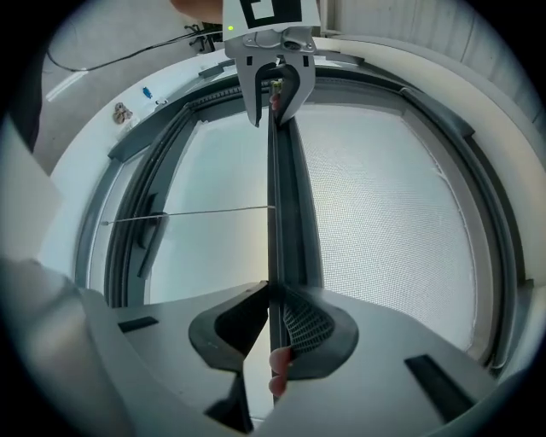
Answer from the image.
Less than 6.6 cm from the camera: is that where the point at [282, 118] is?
No.

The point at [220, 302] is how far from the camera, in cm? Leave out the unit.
6.6

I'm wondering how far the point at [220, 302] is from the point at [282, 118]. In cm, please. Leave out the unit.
21.9

